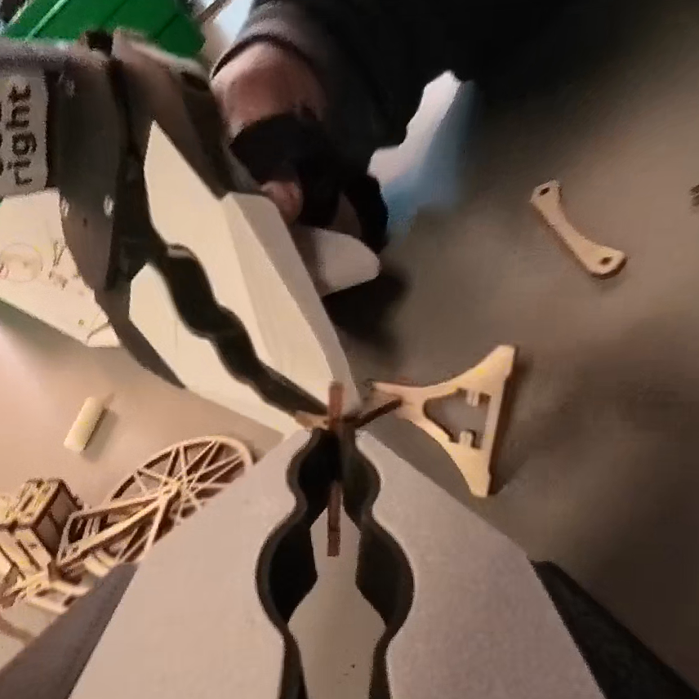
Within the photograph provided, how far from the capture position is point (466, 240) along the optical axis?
0.843 feet

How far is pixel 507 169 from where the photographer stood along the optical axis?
0.890ft

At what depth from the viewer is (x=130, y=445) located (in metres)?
0.299

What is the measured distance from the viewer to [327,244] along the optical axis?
214 mm

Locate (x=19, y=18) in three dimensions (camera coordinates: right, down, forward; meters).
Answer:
(-0.284, -0.266, 0.642)

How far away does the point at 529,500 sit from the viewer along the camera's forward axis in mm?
166

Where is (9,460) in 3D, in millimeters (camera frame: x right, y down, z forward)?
(-193, 66, 364)

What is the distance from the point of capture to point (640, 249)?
20.5 centimetres

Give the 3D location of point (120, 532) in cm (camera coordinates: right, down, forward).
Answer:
(-8.2, 6.6, 22.4)

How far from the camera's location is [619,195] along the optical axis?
0.742 ft

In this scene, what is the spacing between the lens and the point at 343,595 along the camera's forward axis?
17.7 cm

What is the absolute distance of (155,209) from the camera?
20.9 cm
